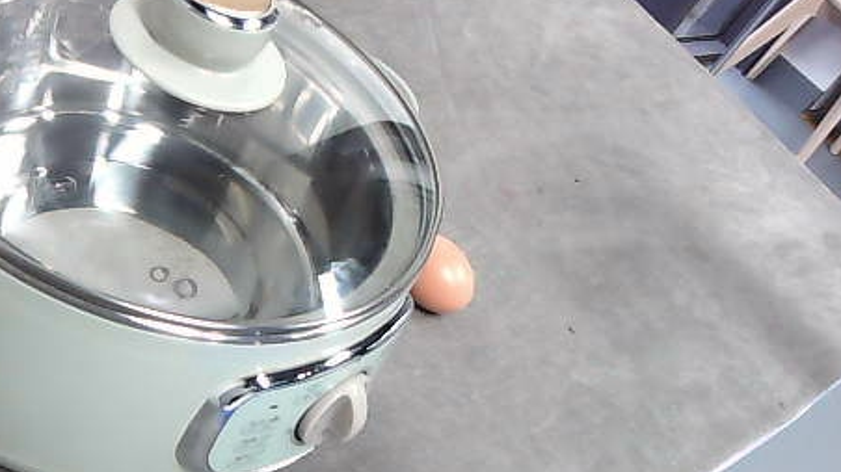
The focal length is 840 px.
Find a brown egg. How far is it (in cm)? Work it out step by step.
Pixel: (443, 290)
Edge pixels: (433, 311), (462, 251)
Apparent span = sqrt((462 - 433)**2 + (311 - 251)**2) = 67 px
Physical span ~ 4.5 cm
Distance from the camera = focal length * physical span / apparent span = 840 * 4.5 / 67 = 56.4 cm
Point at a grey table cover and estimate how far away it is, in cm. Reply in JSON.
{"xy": [678, 287], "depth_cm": 68.1}
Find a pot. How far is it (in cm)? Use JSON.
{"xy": [140, 216], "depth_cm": 47.4}
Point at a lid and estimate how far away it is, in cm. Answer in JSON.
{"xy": [116, 110], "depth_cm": 43.3}
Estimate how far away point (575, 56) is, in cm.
87.2
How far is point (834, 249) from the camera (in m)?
0.83
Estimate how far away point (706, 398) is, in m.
0.60
